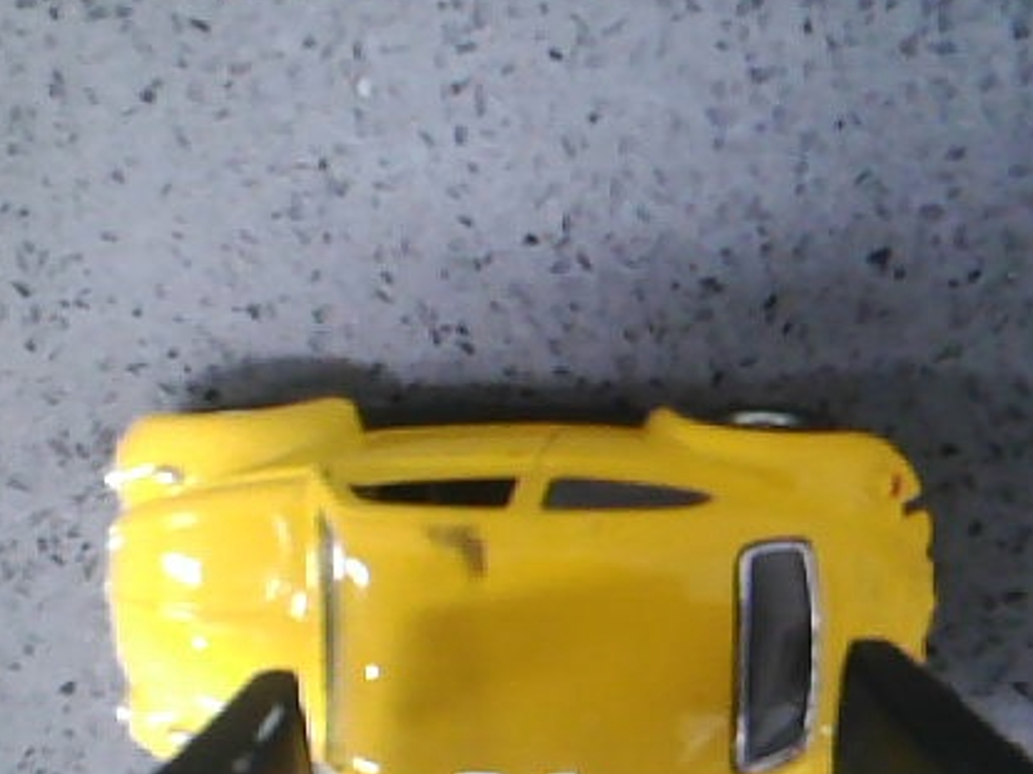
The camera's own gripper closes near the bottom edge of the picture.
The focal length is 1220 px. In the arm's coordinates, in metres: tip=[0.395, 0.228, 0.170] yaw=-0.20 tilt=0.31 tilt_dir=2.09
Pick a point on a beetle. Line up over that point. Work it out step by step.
Beetle: at (523, 606)
Going straight down, the gripper lands at: (623, 689)
Gap right in the picture ≈ -0.011 m
Gap up in the picture ≈ 0.009 m
Picture right, in the arm's axes = (cos(yaw), sin(yaw)) = (cos(-0.20), sin(-0.20)) = (0.980, -0.199)
Picture up, in the arm's axes = (-sin(yaw), cos(yaw)) = (0.199, 0.980)
Move = gap right × picture right + gap up × picture up = -0.011 × (0.980, -0.199) + 0.009 × (0.199, 0.980) = (-0.009, 0.011) m
Target = tip + move = (0.395, 0.228) + (-0.009, 0.011) = (0.386, 0.239) m
Length of the move = √((-0.009)² + 0.011²) = 0.014 m
Lined up to begin with (within 0.02 m)? 0.014 < 0.02, so yes
